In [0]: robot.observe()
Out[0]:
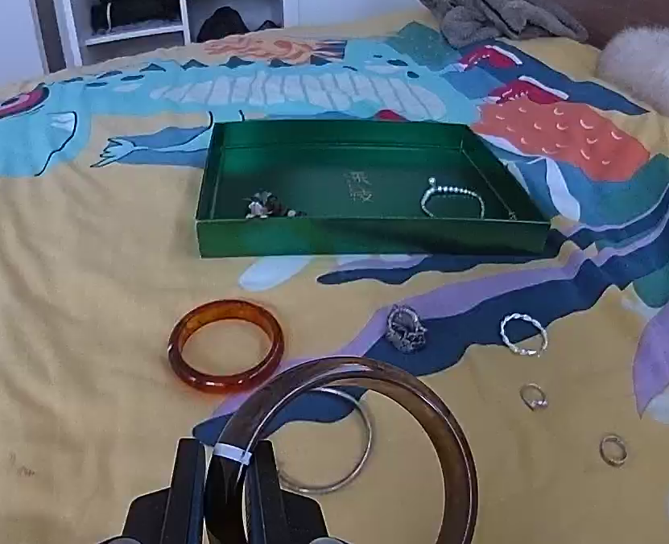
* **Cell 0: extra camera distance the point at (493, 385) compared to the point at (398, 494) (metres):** 0.059
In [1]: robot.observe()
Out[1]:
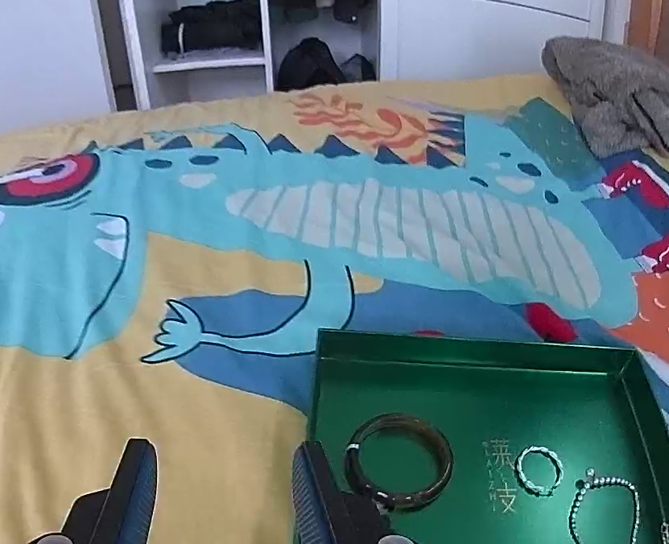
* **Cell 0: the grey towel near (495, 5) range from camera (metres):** 0.836
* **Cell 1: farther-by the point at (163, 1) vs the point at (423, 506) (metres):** 1.106
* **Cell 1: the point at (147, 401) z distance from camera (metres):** 0.358
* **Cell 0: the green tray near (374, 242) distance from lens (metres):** 0.393
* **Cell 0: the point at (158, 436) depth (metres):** 0.258
